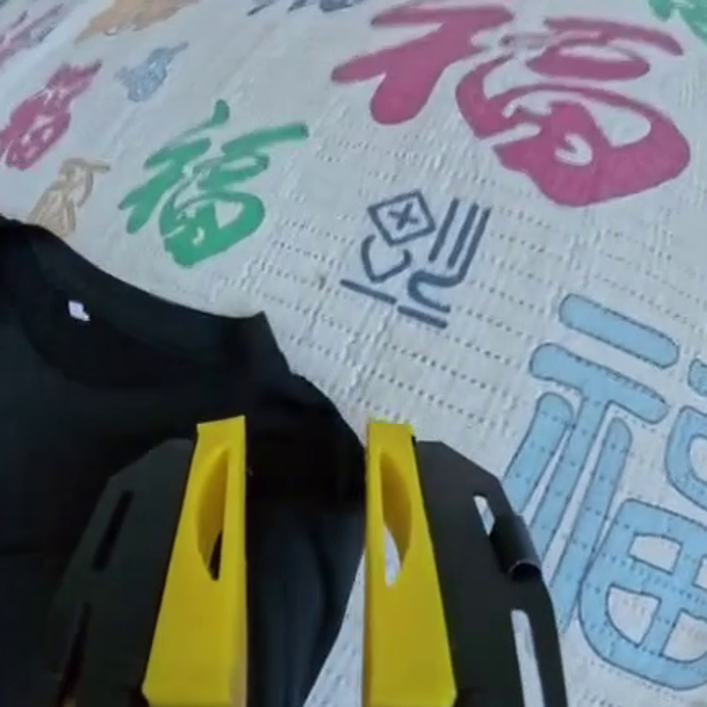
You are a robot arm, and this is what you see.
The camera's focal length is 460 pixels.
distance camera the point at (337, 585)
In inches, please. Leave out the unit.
5.8
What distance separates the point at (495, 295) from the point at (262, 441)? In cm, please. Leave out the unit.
10.6
